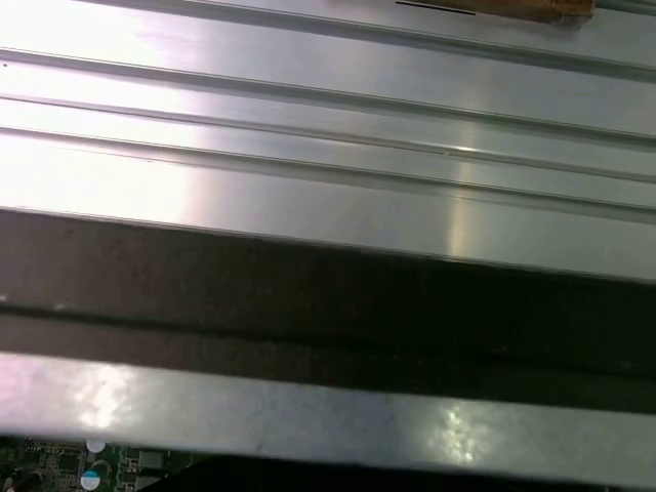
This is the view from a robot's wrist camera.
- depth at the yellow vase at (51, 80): no yellow vase visible
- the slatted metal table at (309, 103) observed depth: 9 in
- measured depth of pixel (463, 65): 9 in
